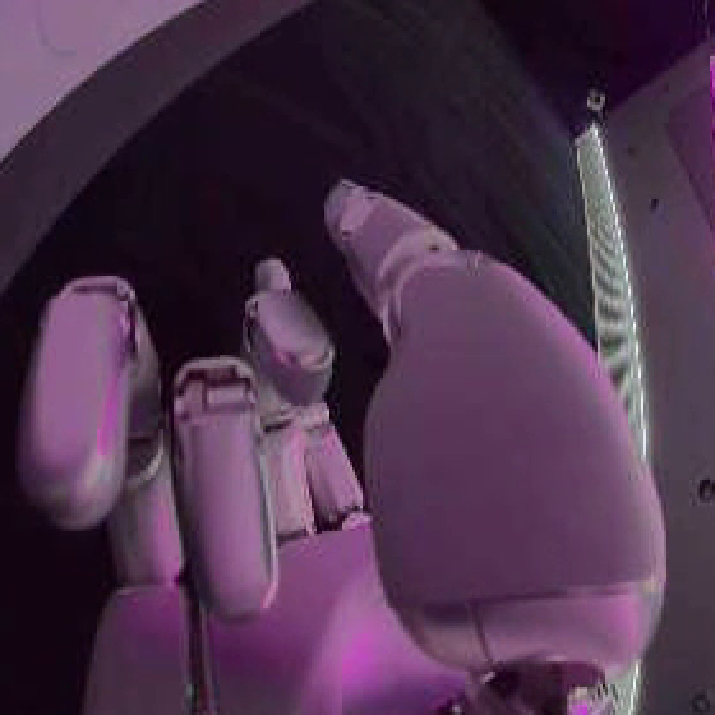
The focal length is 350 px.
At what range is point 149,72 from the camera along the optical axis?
0.734ft

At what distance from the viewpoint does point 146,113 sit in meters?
0.258

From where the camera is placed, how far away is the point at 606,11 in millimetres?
1464

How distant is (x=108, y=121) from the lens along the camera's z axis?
21.3cm
